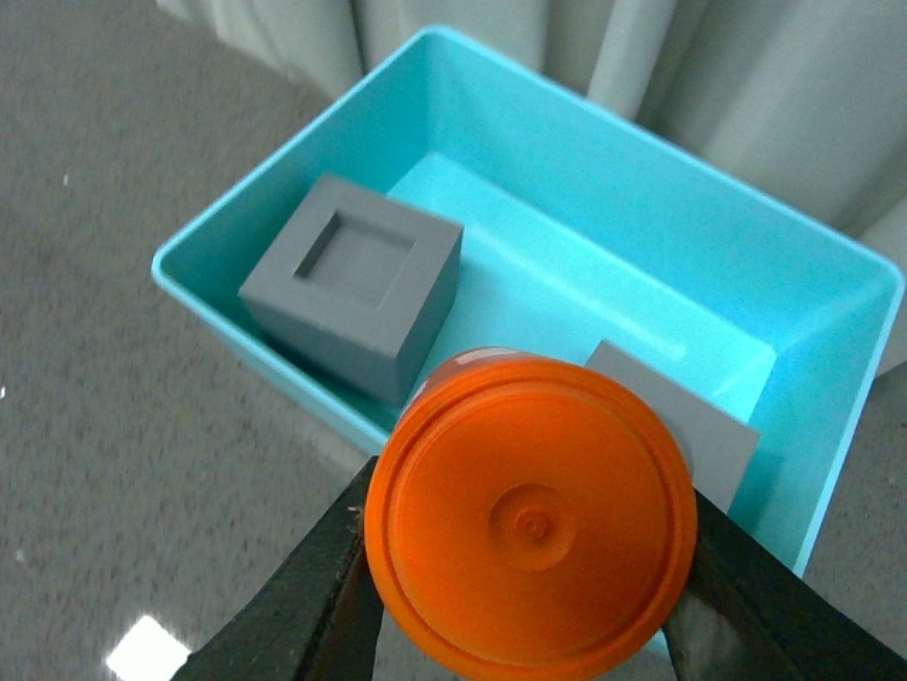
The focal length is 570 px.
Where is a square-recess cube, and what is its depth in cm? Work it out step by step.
Position in the image: (350, 291)
Opposite edges: (314, 362), (391, 200)
Apparent size = √((391 - 314)² + (362 - 200)²) = 179 px
Real size ≈ 10.0 cm
Depth = focal length × real size / apparent size = 570 × 10.0 / 179 = 31.8 cm
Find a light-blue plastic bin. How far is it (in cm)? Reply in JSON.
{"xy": [603, 233], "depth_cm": 39.5}
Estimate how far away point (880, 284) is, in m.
0.298
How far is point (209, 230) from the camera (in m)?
0.285
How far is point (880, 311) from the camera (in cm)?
29.2
